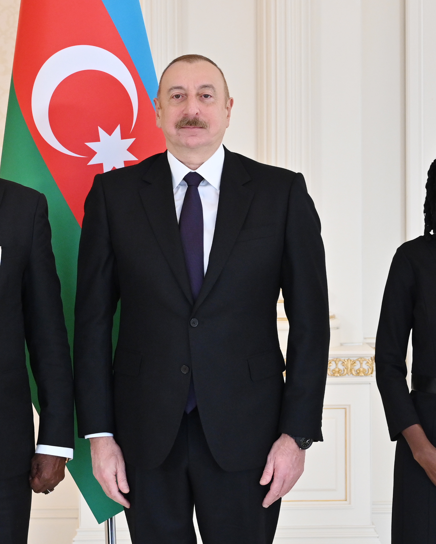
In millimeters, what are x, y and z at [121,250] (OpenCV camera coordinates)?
(-220, -49, 2526)

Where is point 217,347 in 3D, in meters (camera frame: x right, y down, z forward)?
(0.00, 0.17, 2.44)

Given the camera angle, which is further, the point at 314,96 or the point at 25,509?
the point at 314,96

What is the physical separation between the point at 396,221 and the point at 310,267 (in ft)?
7.66

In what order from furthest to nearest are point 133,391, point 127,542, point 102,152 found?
point 127,542 → point 102,152 → point 133,391

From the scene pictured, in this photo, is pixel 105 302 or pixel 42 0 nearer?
pixel 105 302

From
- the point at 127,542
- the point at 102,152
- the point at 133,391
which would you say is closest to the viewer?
the point at 133,391

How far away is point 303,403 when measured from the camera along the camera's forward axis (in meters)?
2.47

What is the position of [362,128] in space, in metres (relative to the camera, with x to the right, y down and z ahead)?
(0.61, -0.60, 4.73)

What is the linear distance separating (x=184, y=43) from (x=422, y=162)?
1120mm

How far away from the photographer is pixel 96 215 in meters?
2.56

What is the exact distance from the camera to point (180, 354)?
2440 millimetres

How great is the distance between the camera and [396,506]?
261 cm

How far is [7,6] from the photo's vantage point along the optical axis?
473 centimetres

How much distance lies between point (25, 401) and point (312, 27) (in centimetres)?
248

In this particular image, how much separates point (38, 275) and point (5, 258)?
93 millimetres

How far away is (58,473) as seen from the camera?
2.57 meters

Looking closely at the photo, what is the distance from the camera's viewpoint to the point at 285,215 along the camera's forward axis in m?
2.52

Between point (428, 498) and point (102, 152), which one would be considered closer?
point (428, 498)

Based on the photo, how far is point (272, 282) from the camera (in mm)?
2522

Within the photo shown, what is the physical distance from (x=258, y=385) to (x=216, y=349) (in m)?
0.13

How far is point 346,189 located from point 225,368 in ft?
7.28

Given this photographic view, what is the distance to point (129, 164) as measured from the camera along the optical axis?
3.01 m
